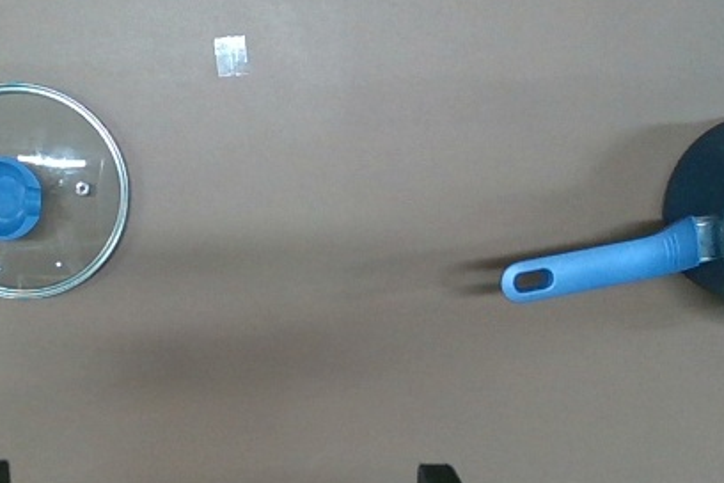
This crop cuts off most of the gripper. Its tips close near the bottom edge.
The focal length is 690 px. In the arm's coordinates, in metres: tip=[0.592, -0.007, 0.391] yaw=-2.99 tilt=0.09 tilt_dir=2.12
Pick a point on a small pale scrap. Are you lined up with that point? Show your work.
Small pale scrap: at (229, 47)
Spot straight below the gripper: (231, 208)
Gap right in the picture ≈ 0.003 m
Gap up in the picture ≈ 0.129 m
Picture right, in the arm's axes = (cos(yaw), sin(yaw)) = (cos(-2.99), sin(-2.99)) = (-0.989, -0.151)
Picture up, in the arm's axes = (-sin(yaw), cos(yaw)) = (0.151, -0.989)
Move = gap right * picture right + gap up * picture up = 0.003 * (-0.989, -0.151) + 0.129 * (0.151, -0.989) = (0.017, -0.128) m
New position = tip + move = (0.592, -0.007) + (0.017, -0.128) = (0.609, -0.135) m
Length of the move = sqrt(0.017^2 + (-0.128)^2) = 0.129 m
Lined up (within 0.02 m)? 0.129 >= 0.02, so no
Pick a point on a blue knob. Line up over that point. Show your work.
Blue knob: at (4, 190)
Spot straight below the gripper: (231, 208)
Gap right in the picture ≈ -0.166 m
Gap up in the picture ≈ 0.025 m
Picture right, in the arm's axes = (cos(yaw), sin(yaw)) = (cos(-2.99), sin(-2.99)) = (-0.989, -0.151)
Picture up, in the arm's axes = (-sin(yaw), cos(yaw)) = (0.151, -0.989)
Move = gap right * picture right + gap up * picture up = -0.166 * (-0.989, -0.151) + 0.025 * (0.151, -0.989) = (0.168, 0.000) m
New position = tip + move = (0.592, -0.007) + (0.168, 0.000) = (0.760, -0.007) m
Length of the move = sqrt(0.168^2 + 0.000^2) = 0.168 m
Lined up before the move (within 0.02 m)? 0.168 >= 0.02, so no
